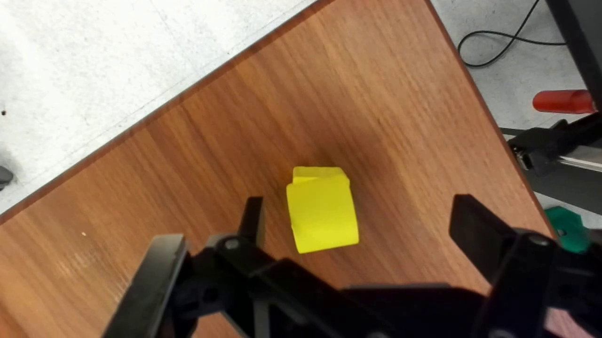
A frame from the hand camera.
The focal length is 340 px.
Looking from the camera, how much further away is the spot at [48, 165] than the spot at [465, 202]? No need to be exact.
812 millimeters
Looking from the camera, how much further away is the spot at [194, 72] than the spot at [352, 30]? No need to be exact.
716 millimeters
Where along the depth axis is the spot at [452, 97], counting from the camera? No need to be exact.
194 millimeters
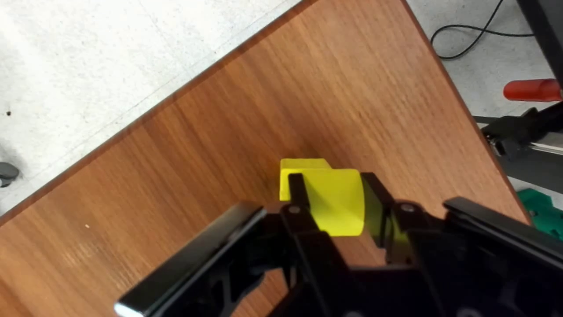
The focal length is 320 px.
Looking from the camera, how much further away is the spot at [516, 71] than the spot at [405, 65]? No need to be exact.
723 millimeters
Looking from the camera, how much further away is the spot at [526, 149] than the spot at [215, 272]? No need to be exact.
155 millimeters
Where along the depth axis is the spot at [529, 23], counting from the camera? No need to be exact.
207 millimeters
